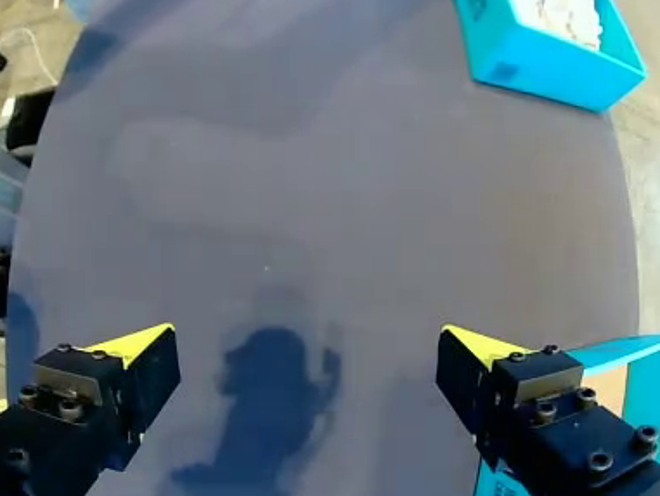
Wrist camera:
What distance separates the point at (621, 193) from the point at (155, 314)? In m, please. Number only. 0.748
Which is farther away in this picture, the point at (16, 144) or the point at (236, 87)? point at (16, 144)
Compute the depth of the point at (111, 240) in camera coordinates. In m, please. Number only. 0.388
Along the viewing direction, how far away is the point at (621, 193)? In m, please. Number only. 0.495
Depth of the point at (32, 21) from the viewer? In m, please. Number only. 1.167
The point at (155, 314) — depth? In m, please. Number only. 0.382
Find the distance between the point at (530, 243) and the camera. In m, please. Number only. 0.454
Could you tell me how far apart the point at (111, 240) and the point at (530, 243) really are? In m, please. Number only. 0.547
